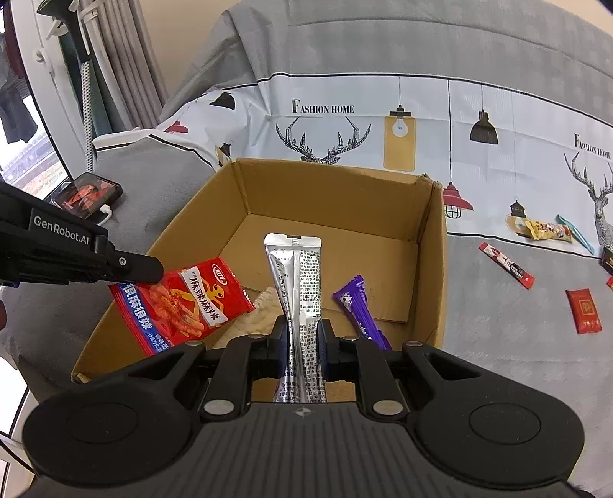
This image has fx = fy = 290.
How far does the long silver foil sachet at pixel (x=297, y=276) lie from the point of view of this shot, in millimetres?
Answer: Estimated at 162 mm.
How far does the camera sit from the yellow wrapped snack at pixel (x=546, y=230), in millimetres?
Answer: Around 350 mm.
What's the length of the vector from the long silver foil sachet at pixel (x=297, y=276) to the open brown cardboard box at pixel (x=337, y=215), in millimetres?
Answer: Looks like 246 mm.
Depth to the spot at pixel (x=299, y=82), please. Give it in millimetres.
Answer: Maybe 496 mm.
